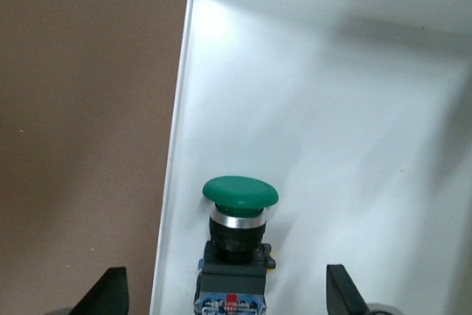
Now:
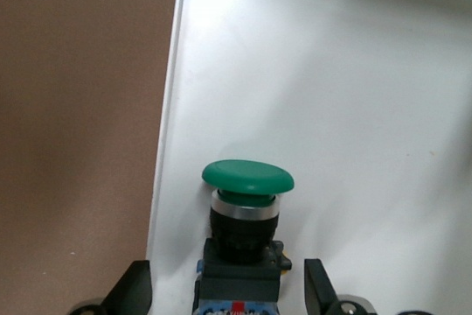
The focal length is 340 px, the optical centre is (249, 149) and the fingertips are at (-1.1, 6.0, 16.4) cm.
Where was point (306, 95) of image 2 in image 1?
[294, 118]
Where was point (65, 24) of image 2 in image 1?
[85, 48]
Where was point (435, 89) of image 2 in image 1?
[408, 113]
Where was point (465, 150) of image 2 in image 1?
[431, 167]
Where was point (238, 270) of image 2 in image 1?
[231, 268]
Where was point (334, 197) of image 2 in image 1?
[315, 207]
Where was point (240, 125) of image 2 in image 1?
[237, 144]
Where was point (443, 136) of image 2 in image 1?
[415, 154]
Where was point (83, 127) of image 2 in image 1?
[100, 139]
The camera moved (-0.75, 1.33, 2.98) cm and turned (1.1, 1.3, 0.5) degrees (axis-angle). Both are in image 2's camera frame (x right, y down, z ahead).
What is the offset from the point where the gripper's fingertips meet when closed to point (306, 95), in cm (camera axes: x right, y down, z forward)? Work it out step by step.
In image 1: (294, 118)
Lens distortion: small
With the camera's turn undone = (294, 118) rotated by (-1.1, -1.3, -0.5) degrees = (286, 124)
Shift in y = 124 - 95 = 29 px
Pixels from centre = 124 - 149 = -25 px
Depth = (focal length * move down - pixels from centre * move ahead) / shift = (340 * 1.33 - (-25) * 2.98) / 29 = (452.2 - (-74.5)) / 29 = 526.7 / 29 = 18.2 cm
Right of the camera = (x - centre x) * depth / focal length = (306 - 249) * 18.2 / 340 = 3.1 cm
Down from the camera = (y - centre y) * depth / focal length = (95 - 149) * 18.2 / 340 = -2.9 cm
From the fingertips = (right, down, depth) - fingertips = (3.1, -2.9, 18.2) - (-1.1, 6.0, 16.4) = (4.2, -8.9, 1.8) cm
Would the fingertips close on that exact spot? no
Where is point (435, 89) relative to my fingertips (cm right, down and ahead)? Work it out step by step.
In image 1: (408, 113)
Lens distortion: small
With the camera's turn undone = (408, 113) rotated by (-1.1, -1.3, -0.5) degrees = (398, 119)
Shift in x = 398 - 435 = -37 px
Pixels from centre = 398 - 249 = 149 px
Depth = (focal length * move right - pixels from centre * move ahead) / shift = (340 * (-0.75) - 149 * 2.98) / (-37) = (-255 - 444.02) / (-37) = -699.02 / (-37) = 18.9 cm
Right of the camera: about 10.5 cm
Down from the camera: about -3.4 cm
From the fingertips = (right, down, depth) - fingertips = (10.5, -3.4, 18.9) - (-1.1, 6.0, 16.4) = (11.6, -9.4, 2.5) cm
Would the fingertips close on that exact spot? no
